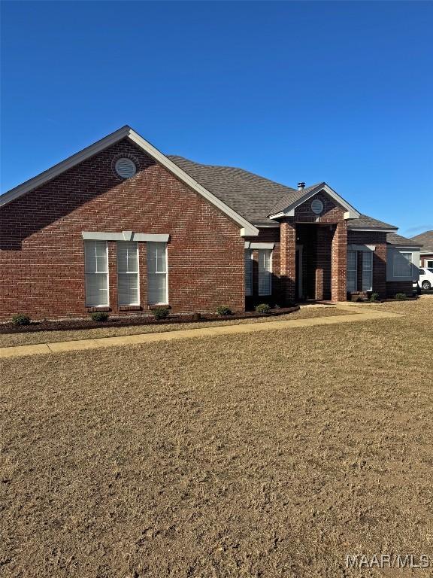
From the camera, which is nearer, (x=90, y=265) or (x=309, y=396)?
(x=309, y=396)

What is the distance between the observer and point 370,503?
3578 mm

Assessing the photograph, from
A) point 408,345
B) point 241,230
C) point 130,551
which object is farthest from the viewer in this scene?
point 241,230

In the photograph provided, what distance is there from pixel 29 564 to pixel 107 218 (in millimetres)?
12424

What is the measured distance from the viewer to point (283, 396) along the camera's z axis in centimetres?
643

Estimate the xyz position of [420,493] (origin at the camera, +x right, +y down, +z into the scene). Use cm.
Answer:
(188, 188, 373)

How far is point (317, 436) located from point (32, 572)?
10.9 ft

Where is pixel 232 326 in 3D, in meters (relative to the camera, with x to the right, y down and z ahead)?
(0.54, 1.25, 13.55)

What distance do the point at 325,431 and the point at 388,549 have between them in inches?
82.8

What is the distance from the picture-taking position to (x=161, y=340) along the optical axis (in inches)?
437

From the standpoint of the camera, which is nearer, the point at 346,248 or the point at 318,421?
the point at 318,421

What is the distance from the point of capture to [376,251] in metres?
23.3

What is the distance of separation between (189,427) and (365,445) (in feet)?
7.10

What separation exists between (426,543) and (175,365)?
5952mm

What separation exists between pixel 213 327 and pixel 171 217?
4.56 m

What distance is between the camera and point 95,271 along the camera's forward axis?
14289mm

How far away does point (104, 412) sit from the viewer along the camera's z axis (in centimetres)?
582

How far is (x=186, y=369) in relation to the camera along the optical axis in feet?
26.7

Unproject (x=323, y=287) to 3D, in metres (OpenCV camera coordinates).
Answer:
(5.76, -0.10, 21.75)

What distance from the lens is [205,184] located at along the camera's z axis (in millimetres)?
21688

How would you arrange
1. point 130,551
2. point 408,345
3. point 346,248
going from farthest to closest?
point 346,248 > point 408,345 > point 130,551

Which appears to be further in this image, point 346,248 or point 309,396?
point 346,248

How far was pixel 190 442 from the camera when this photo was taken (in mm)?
4836
